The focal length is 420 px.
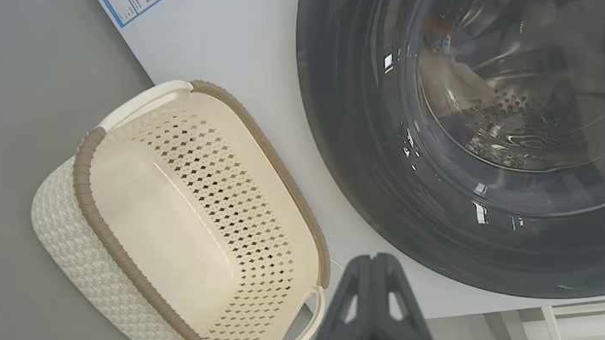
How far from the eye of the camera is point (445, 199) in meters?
0.420

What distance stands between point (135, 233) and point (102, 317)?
97mm

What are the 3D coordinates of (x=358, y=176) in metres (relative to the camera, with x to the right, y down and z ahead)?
(0.059, 0.008, 0.435)

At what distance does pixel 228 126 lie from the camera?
496 millimetres

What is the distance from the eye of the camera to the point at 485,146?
418 millimetres

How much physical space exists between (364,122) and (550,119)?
185mm

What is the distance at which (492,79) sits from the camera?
388 millimetres

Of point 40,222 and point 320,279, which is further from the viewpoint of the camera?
point 320,279

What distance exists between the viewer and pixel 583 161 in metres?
0.370

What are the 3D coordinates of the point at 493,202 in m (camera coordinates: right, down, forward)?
(0.202, 0.035, 0.416)

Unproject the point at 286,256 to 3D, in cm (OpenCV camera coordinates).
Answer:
(-2.0, 11.4, 54.8)

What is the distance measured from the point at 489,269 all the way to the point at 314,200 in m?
0.227

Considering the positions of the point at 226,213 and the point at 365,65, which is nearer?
the point at 365,65

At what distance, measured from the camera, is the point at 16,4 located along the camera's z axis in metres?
0.461

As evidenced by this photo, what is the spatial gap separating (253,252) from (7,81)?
31.2cm

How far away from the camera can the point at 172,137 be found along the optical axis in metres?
0.519

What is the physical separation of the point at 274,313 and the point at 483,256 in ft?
0.814

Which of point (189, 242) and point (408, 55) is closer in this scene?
point (408, 55)

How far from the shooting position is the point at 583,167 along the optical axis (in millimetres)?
371

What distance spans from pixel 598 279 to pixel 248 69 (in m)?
0.421

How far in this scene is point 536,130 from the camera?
38.8cm
